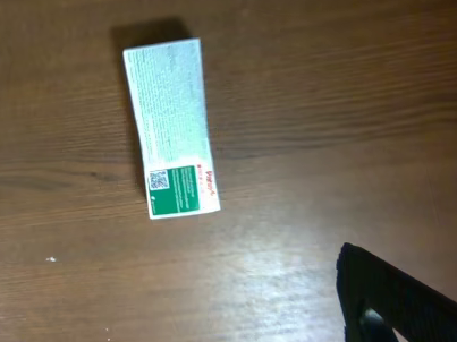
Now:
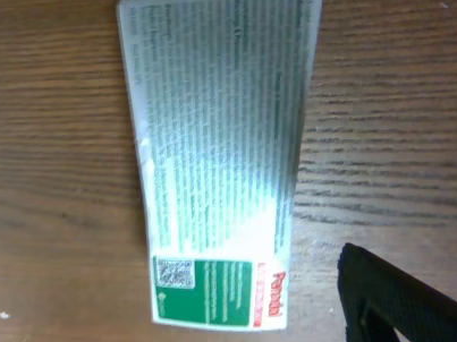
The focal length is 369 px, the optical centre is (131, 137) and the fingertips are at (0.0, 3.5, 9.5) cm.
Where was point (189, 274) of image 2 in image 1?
[165, 179]
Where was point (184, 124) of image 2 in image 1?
[154, 98]
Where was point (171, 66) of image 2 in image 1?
[146, 74]
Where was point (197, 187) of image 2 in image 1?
[163, 127]
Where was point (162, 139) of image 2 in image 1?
[145, 106]
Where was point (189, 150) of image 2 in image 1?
[157, 109]
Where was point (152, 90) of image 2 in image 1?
[139, 84]
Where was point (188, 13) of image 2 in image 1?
[151, 52]
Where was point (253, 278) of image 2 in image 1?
[196, 175]
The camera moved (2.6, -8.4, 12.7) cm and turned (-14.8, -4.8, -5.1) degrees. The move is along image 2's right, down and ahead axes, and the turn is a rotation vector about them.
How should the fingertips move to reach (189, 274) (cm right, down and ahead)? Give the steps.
Same point in image 1: (165, 179)
Lens distortion: small
Without the rotation = (165, 179) rotated by (14.8, 4.8, 5.1) degrees = (197, 87)
Parallax in y = 87 − 274 = -187 px
Pixels from centre = 87 − 137 = -50 px
Depth = (focal length × move down − pixels from centre × move ahead) ÷ parallax = (369 × (-8.4) − (-50) × 12.7) ÷ (-187) = (-3099.6 − (-635)) ÷ (-187) = -2464.6 ÷ (-187) = 13.2 cm
Right of the camera = (x − centre x) × depth ÷ focal length = (189 − 131) × 13.2 ÷ 369 = 2.1 cm
Down from the camera = (y − centre y) × depth ÷ focal length = (274 − 137) × 13.2 ÷ 369 = 4.9 cm
From the fingertips = (right, down, depth) − fingertips = (2.1, 4.9, 13.2) − (0.0, 3.5, 9.5) = (2.1, 1.4, 3.7) cm
Is that point where the fingertips would close? no
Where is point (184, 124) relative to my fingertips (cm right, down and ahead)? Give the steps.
Same point in image 1: (154, 98)
Lens distortion: small
Without the rotation = (154, 98) rotated by (14.8, 4.8, 5.1) degrees = (196, 0)
Parallax in y = 0 − 124 = -124 px
Pixels from centre = 0 − 137 = -137 px
Depth = (focal length × move down − pixels from centre × move ahead) ÷ parallax = (369 × (-8.4) − (-137) × 12.7) ÷ (-124) = (-3099.6 − (-1739.9)) ÷ (-124) = -1359.7 ÷ (-124) = 11.0 cm
Right of the camera = (x − centre x) × depth ÷ focal length = (184 − 131) × 11.0 ÷ 369 = 1.6 cm
Down from the camera = (y − centre y) × depth ÷ focal length = (124 − 137) × 11.0 ÷ 369 = -0.4 cm
From the fingertips = (right, down, depth) − fingertips = (1.6, -0.4, 11.0) − (0.0, 3.5, 9.5) = (1.6, -3.9, 1.5) cm
Is that point where the fingertips would close? no
